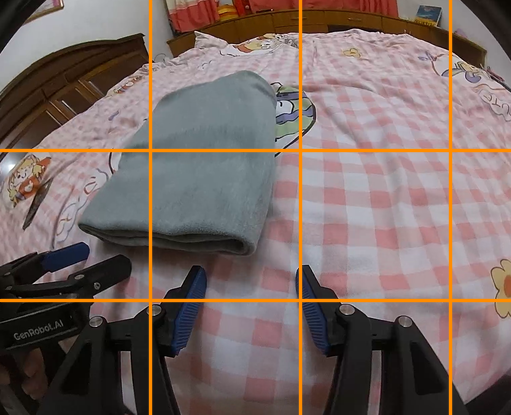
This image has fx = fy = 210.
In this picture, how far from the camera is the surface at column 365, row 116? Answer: The range from the camera to the surface at column 365, row 116 is 0.201 meters.
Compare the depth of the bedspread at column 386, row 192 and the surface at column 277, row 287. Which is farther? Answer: In this photo, of the bedspread at column 386, row 192 and the surface at column 277, row 287, the more distant one is the bedspread at column 386, row 192.
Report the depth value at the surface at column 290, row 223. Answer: The surface at column 290, row 223 has a depth from the camera of 0.130 meters.
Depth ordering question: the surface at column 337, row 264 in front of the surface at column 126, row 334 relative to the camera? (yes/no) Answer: no
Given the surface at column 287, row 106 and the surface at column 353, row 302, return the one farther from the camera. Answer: When the surface at column 287, row 106 and the surface at column 353, row 302 are compared by camera distance, the farther is the surface at column 287, row 106.
